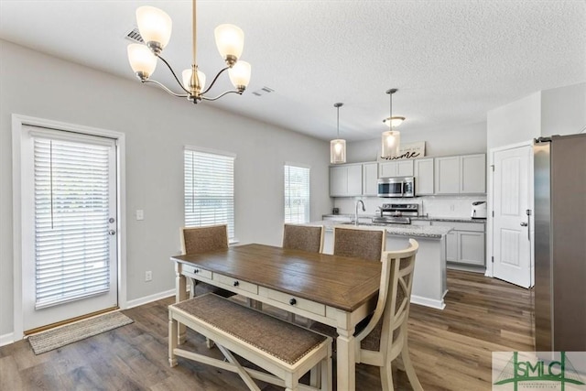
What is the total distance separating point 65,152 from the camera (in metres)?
2.71

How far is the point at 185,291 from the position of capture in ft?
7.88

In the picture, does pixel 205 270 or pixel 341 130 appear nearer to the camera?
pixel 205 270

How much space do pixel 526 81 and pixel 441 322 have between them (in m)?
3.03

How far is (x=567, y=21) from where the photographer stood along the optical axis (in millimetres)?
2105

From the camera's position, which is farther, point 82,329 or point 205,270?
point 82,329

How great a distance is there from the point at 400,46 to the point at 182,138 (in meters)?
2.87

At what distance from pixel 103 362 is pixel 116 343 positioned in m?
0.25

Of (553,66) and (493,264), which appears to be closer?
(553,66)

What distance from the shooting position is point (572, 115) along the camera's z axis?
3.40 metres

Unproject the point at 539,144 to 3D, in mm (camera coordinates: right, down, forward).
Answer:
(1911, -397, 2047)

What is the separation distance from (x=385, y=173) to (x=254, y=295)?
490cm

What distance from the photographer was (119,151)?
3.06m

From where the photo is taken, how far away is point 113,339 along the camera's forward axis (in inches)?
96.0

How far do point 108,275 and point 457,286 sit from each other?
4.59 meters

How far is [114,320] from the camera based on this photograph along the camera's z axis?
9.16 feet

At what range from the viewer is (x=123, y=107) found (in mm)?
3098

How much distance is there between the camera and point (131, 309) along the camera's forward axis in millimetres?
3053

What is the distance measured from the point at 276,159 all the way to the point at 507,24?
3.74m

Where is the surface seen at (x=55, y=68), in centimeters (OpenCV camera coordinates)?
(-236, -127, 263)

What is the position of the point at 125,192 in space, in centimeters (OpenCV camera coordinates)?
(-196, -3, 309)

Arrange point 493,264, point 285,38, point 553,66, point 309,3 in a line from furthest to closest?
point 493,264
point 553,66
point 285,38
point 309,3

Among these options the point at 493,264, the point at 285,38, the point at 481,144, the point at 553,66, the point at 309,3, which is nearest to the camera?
the point at 309,3
